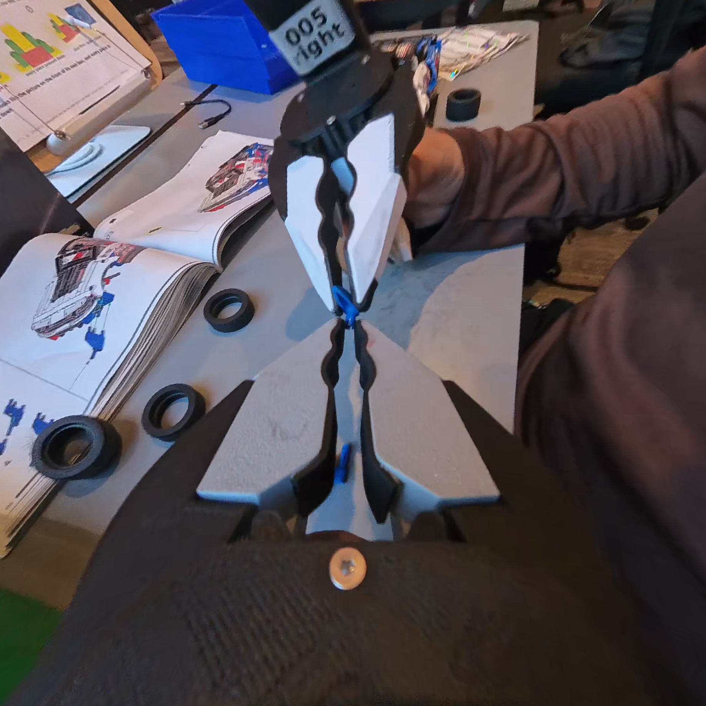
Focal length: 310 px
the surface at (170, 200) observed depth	39.7 centimetres
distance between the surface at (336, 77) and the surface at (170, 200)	31.4 centimetres
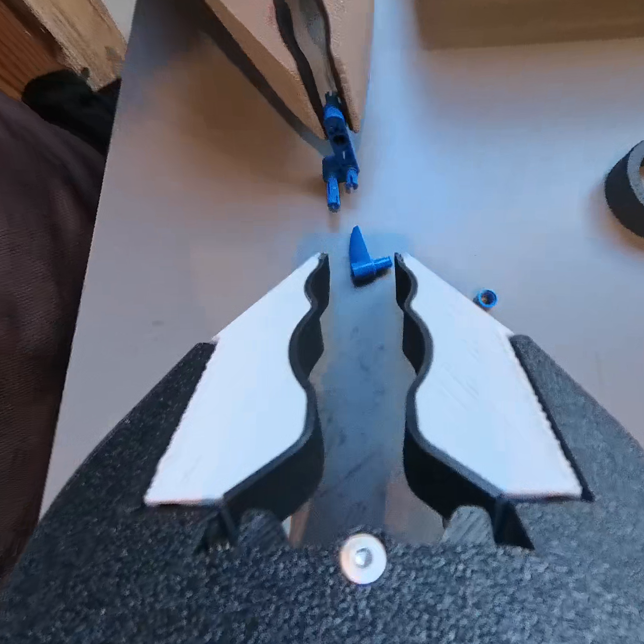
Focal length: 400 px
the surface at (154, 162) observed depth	18.2 centimetres
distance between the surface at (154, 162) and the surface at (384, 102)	10.6 centimetres
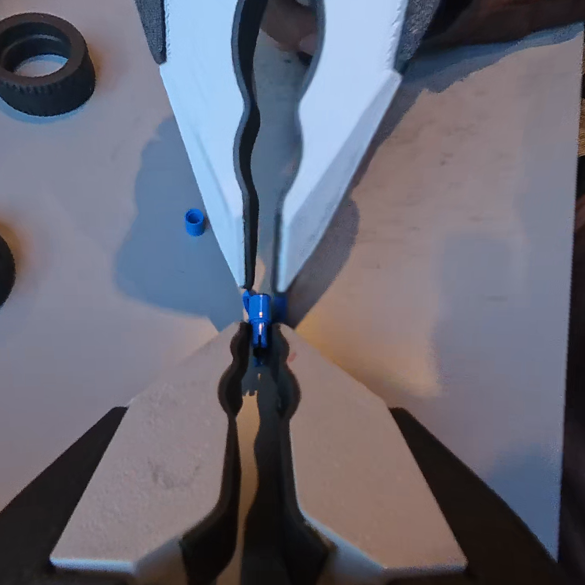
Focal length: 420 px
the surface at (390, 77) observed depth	11.9 centimetres
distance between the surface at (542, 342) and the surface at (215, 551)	16.3 centimetres
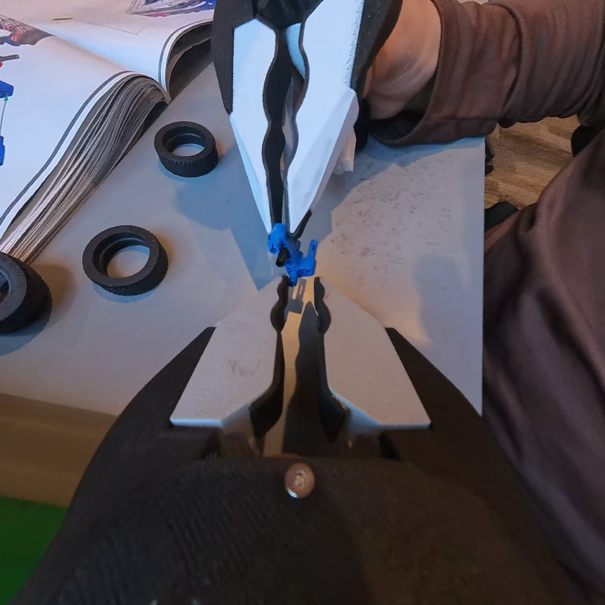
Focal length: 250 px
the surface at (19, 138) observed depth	15.2 centimetres
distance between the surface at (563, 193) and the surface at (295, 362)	25.1 centimetres
